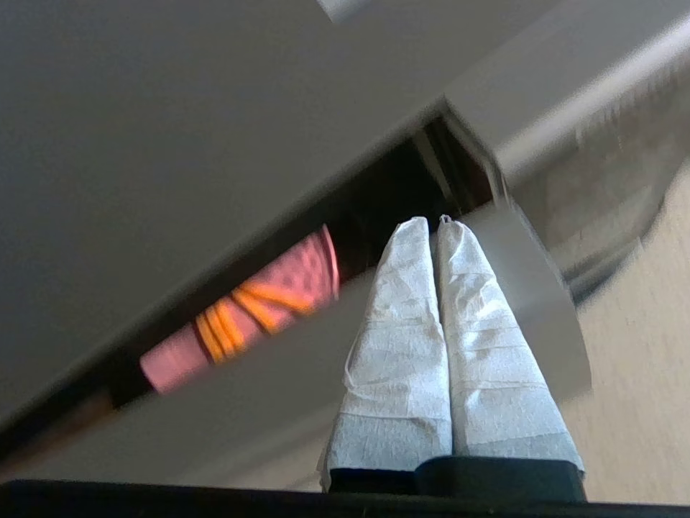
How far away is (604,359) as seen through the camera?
342 millimetres

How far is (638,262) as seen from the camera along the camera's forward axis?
1.146 ft

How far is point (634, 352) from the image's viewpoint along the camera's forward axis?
1.101 feet

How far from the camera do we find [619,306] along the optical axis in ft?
1.144

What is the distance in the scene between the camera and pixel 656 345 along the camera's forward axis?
33.1cm

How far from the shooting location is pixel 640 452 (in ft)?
1.038

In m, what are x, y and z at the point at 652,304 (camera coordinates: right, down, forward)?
(0.239, 0.036, 0.339)

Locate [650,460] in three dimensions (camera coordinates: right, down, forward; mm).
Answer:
(220, 145, 313)

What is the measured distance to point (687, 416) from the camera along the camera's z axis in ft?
1.023

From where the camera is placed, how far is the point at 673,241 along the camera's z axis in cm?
34.3

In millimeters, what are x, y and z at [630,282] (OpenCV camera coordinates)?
(227, 19, 349)

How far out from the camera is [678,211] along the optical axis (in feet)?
1.141
